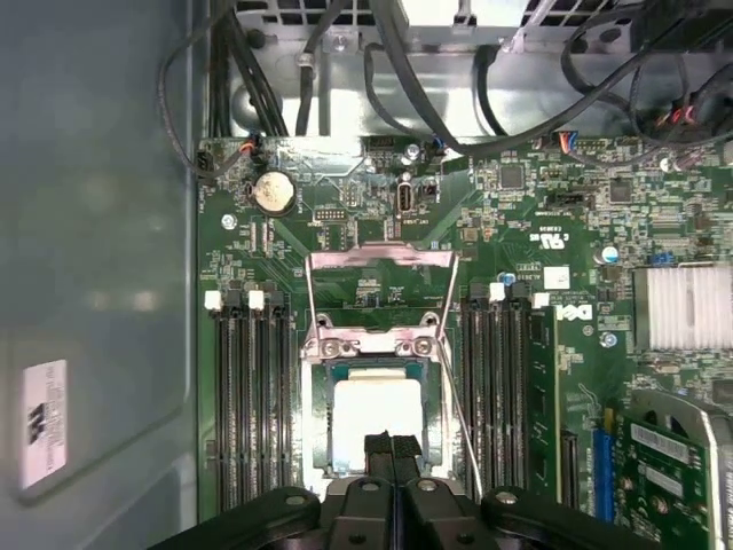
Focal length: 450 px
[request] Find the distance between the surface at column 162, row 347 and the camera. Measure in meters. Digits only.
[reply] 0.194
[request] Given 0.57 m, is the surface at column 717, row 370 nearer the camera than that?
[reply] Yes
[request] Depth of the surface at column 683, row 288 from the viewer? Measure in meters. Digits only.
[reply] 0.230
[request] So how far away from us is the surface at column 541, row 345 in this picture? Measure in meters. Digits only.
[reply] 0.215
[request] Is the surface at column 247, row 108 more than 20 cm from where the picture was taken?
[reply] Yes
